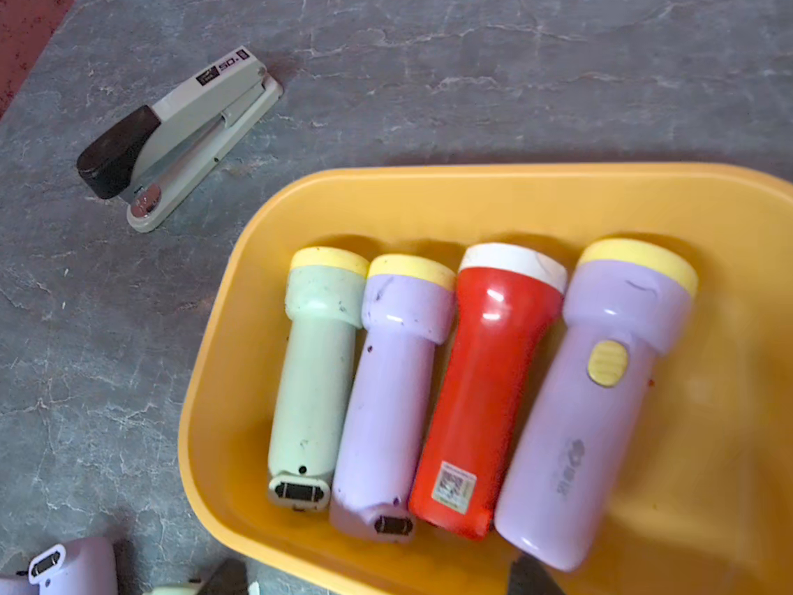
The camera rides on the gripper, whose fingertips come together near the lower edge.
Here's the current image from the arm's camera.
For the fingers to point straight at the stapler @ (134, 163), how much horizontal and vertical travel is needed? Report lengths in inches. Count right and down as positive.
[-6.6, -1.3]

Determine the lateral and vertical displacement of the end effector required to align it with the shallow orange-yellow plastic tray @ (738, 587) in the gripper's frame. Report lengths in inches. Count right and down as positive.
[+5.3, +2.8]

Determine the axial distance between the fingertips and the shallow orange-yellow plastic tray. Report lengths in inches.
2.1

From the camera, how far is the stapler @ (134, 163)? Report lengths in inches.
12.9

